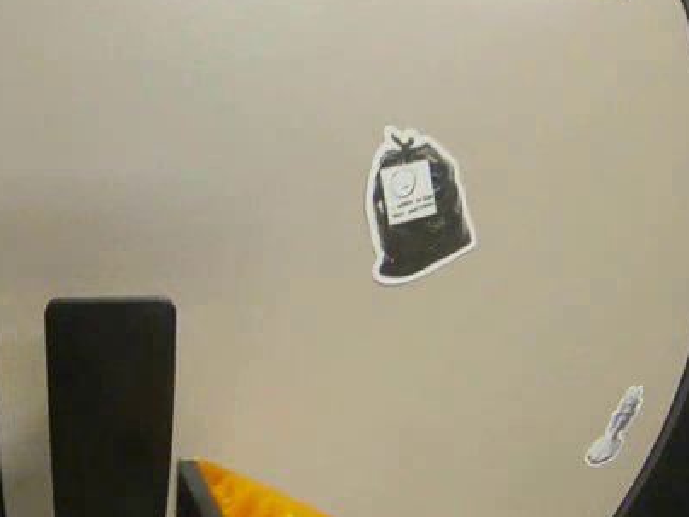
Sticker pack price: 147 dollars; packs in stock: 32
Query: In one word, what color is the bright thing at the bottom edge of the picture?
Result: Orange
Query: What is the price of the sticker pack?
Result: The sticker pack costs 147 dollars.
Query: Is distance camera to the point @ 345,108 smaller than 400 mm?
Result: Yes.
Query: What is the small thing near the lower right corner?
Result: a spoon-shaped sticker
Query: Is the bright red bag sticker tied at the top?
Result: The bag on the sticker is tied at the top, but it's black, not red.
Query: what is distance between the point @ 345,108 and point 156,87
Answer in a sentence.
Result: Measured in 3D, the distance from the point @ 345,108 to point 156,87 is 63 mm.
